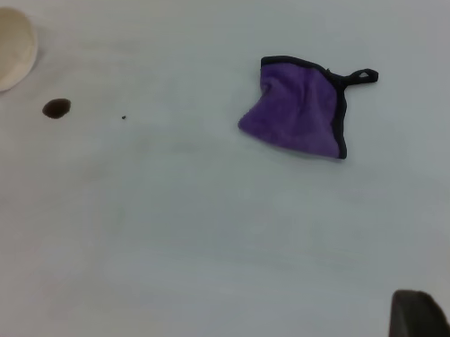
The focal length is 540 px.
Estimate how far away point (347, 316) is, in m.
0.468
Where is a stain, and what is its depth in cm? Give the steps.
Position in the image: (56, 108)
Edge pixels: (43, 108), (69, 108)
Size in pixels = 69 - 43 = 26 px
True size: about 2.7 cm
Depth = focal length * true size / size in pixels = 540 * 2.7 / 26 = 56.1 cm
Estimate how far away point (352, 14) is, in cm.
65.5
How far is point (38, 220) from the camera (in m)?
0.510
